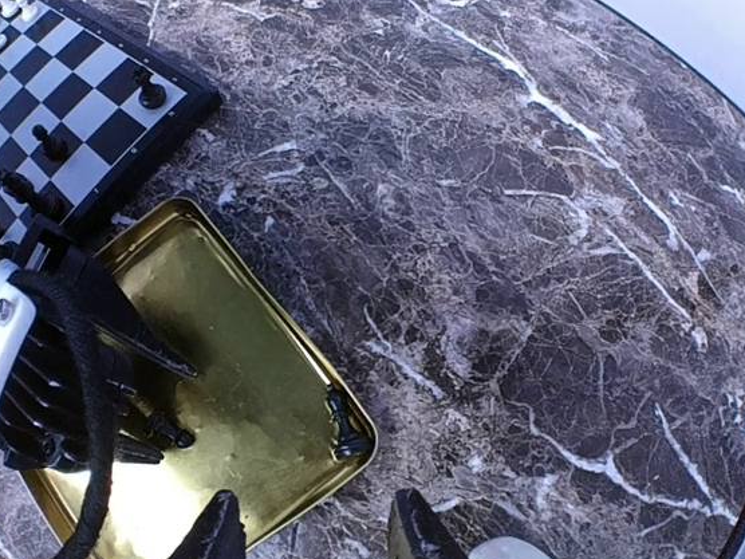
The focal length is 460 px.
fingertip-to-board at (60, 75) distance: 32 cm.
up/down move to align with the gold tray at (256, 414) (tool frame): Down by 7 cm.
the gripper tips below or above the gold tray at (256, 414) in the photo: Below.
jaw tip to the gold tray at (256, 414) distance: 13 cm.
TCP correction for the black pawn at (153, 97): Left by 10 cm, then up by 8 cm.
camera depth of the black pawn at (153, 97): 25 cm.
